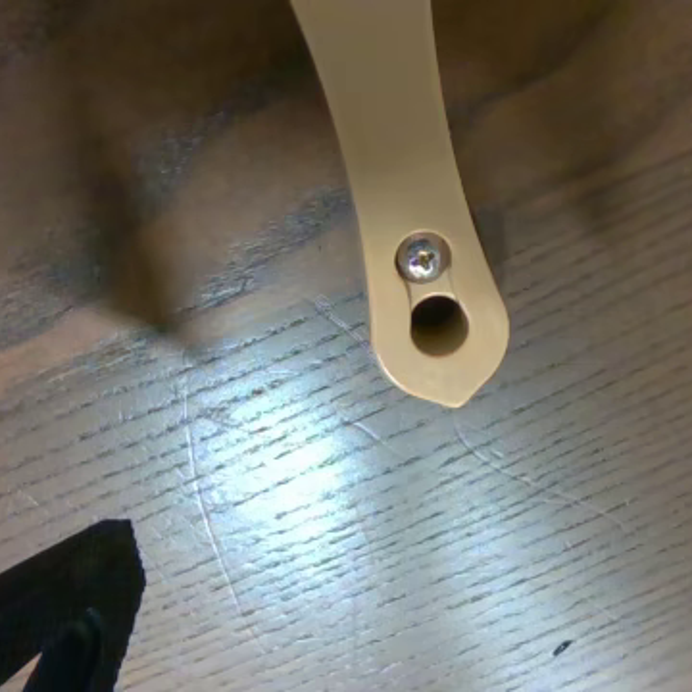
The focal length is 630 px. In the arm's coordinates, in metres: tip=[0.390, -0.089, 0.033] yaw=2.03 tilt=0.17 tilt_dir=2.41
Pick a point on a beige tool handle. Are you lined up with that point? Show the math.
Beige tool handle: pixel (441, 329)
Where the gripper would land: (400, 432)
Gap right in the image ≈ 0.007 m
Gap up in the image ≈ 0.028 m
Image right, in the arm's axes = (cos(yaw), sin(yaw)) = (cos(2.03), sin(2.03)) = (-0.443, 0.896)
Image up, in the arm's axes = (-sin(yaw), cos(yaw)) = (-0.896, -0.443)
Move = gap right · image right + gap up · image up = 0.007 · (-0.443, 0.896) + 0.028 · (-0.896, -0.443) = (-0.028, -0.006) m
Target = tip + move = (0.390, -0.089) + (-0.028, -0.006) = (0.362, -0.095) m
Distance to move = √((-0.028)² + (-0.006)²) = 0.029 m
Lined up (within 0.02 m)? 0.029 ≥ 0.02, so no
